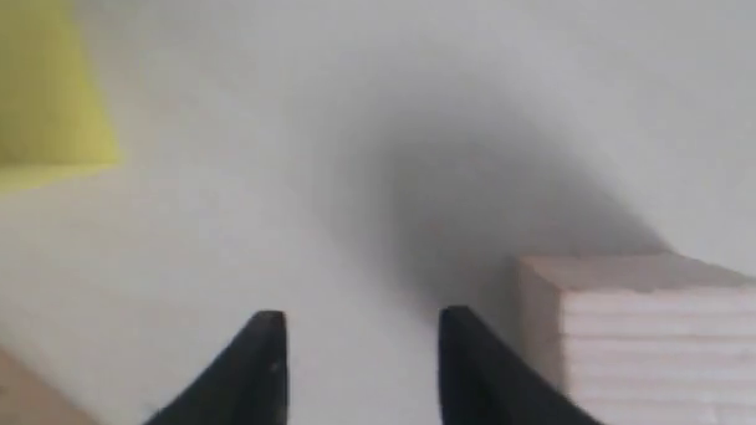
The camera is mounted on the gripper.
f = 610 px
Operator: Which is closer to your fingertips, the yellow cube @ (32, 121) or the grained pale cube @ (644, 338)?
Robot: the grained pale cube
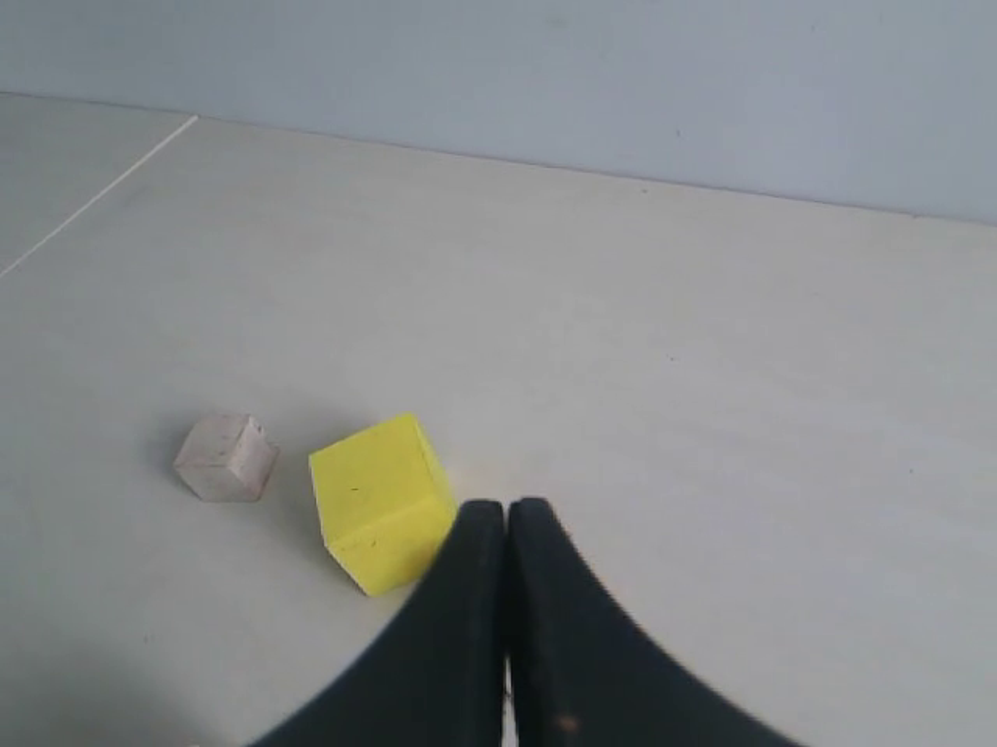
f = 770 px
Operator: Which is closer to your fingertips, the yellow cube @ (385, 501) or the grained pale cube @ (226, 458)?
Robot: the yellow cube
